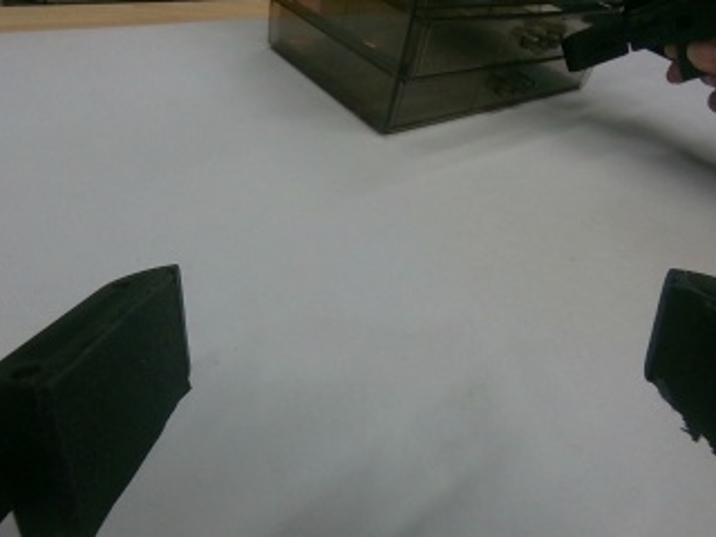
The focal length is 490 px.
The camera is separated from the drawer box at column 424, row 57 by 0.266 m.
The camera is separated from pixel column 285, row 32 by 0.326 m.
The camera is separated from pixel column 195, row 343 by 0.165 m.
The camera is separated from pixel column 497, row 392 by 0.173 m.
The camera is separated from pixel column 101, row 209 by 0.201 m.
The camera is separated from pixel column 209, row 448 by 0.141 m.
